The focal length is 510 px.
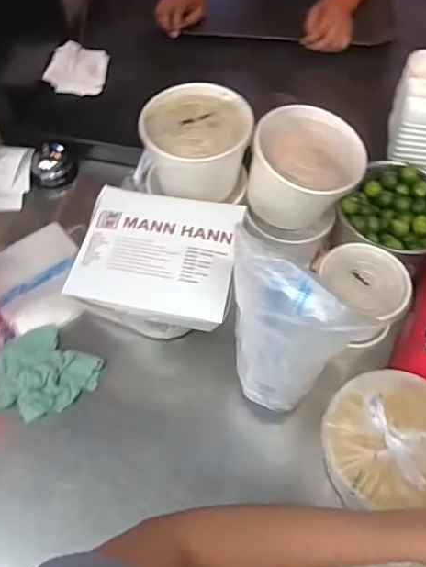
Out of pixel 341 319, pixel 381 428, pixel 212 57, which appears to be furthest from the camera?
pixel 212 57

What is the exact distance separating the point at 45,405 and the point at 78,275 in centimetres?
18.3

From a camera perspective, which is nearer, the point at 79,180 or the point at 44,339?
the point at 44,339

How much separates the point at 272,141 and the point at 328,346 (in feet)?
0.886

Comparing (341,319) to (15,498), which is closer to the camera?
(341,319)

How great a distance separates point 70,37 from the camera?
0.969 m

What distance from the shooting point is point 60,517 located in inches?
23.08

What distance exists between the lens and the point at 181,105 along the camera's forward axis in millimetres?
642

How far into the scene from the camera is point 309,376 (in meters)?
0.549

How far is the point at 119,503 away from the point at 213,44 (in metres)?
0.819

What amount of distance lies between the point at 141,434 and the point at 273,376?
0.656 feet

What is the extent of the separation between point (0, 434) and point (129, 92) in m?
0.619

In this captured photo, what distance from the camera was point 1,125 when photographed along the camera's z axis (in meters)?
0.846

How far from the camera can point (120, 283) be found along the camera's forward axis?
56.3 cm

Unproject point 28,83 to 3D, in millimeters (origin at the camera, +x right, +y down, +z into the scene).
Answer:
(-332, -361, 887)

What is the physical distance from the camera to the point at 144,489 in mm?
609

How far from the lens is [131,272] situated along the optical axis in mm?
567

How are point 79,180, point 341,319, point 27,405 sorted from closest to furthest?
1. point 341,319
2. point 27,405
3. point 79,180

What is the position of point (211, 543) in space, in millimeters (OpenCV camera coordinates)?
(-2, 198, 405)

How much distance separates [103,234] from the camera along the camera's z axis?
588 millimetres

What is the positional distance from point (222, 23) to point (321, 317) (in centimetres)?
77.6

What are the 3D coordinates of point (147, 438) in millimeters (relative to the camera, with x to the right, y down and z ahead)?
(-81, 187, 635)

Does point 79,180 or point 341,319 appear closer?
point 341,319
